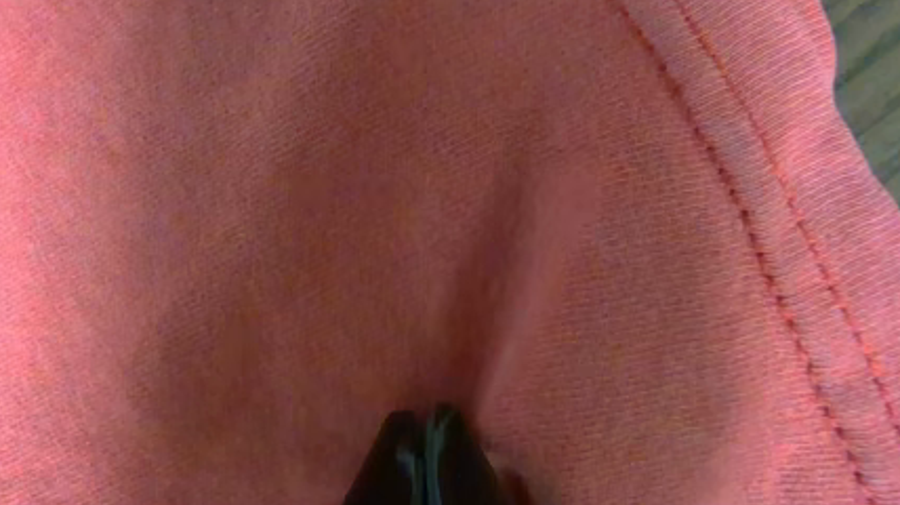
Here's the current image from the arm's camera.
Operator: What's the hand-relative offset to the cloth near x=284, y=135?
Robot: Left 0.7 inches, then up 1.6 inches, then forward 0.7 inches
